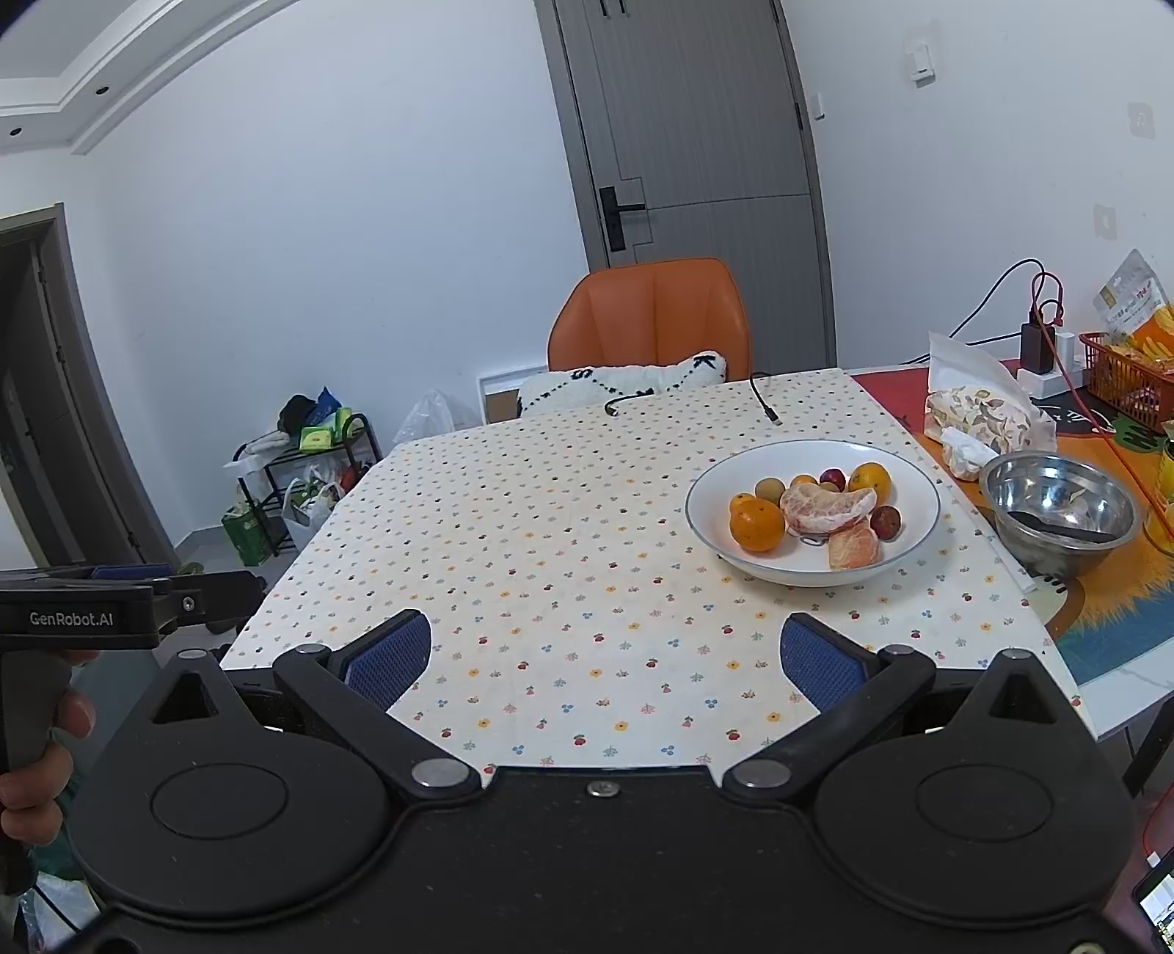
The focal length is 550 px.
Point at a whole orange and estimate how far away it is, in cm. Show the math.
Pixel: (756, 525)
Opposite edges: (732, 536), (783, 517)
Span in the image = sqrt((783 - 732)^2 + (536 - 517)^2) = 54 px
Physical span: about 4.2 cm
Distance = focal length * physical span / span in the image = 550 * 4.2 / 54 = 42.8 cm
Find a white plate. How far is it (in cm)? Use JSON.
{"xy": [792, 459], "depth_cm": 49.7}
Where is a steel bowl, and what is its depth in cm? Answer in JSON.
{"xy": [1062, 492], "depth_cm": 34.5}
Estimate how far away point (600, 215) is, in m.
1.78
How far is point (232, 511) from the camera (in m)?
2.16
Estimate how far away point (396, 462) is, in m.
0.78
